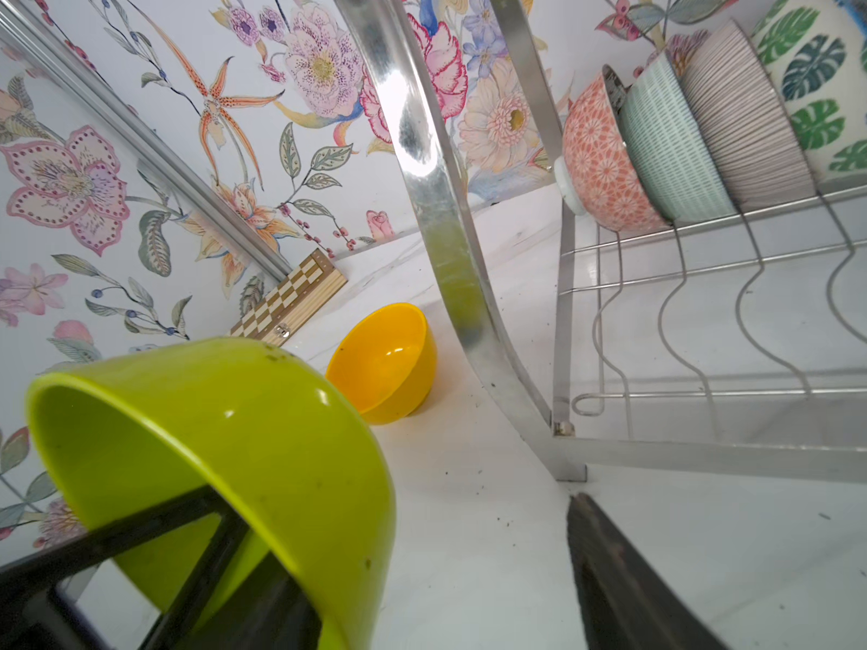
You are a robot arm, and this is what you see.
Figure out the distance from the fingertips to the pink-patterned bowl located at column 597, row 179.
(A) 386 mm (B) 218 mm (C) 681 mm (D) 1204 mm
B
Along the line the hand is pointing, how far ahead of the fingertips does the dish rack located at column 767, row 342 lie?
(A) 127 mm (B) 44 mm (C) 75 mm
A
My fingers vs the dish rack located at column 767, row 342: how far apart, left to right?
(A) 199 mm to the right (B) 199 mm to the left
A
Lateral offset, tool tip to the orange-yellow bowl located at column 383, row 362?
(A) 62 mm to the left (B) 62 mm to the right
A
How far ahead, along the approach direction, is the orange-yellow bowl located at column 383, row 362 from the gripper fingers?
(A) 381 mm (B) 246 mm (C) 590 mm
B
